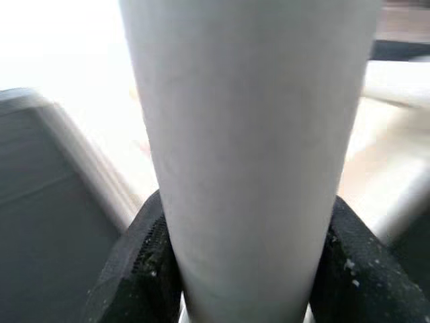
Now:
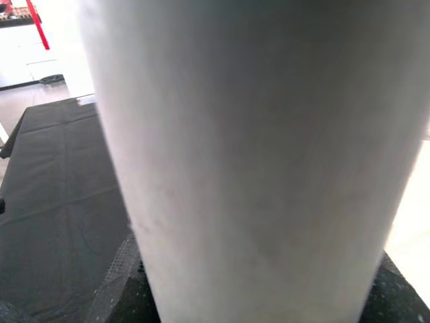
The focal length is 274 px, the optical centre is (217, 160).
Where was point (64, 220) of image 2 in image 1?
out of view
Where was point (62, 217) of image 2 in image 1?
out of view
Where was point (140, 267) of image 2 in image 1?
on the gripper
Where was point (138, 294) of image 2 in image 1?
on the gripper
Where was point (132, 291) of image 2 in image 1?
on the gripper
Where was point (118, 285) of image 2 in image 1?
on the gripper
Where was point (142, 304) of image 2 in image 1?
on the gripper
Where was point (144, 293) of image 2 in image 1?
on the gripper
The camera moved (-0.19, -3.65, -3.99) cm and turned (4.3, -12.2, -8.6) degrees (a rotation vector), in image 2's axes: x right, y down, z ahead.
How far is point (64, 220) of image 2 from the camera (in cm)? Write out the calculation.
Match in image 1: out of view, so can't triangulate
Depth by eye: about 40.5 cm
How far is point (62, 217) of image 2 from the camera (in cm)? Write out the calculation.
Match in image 1: out of view, so can't triangulate
Depth by eye: about 41.2 cm
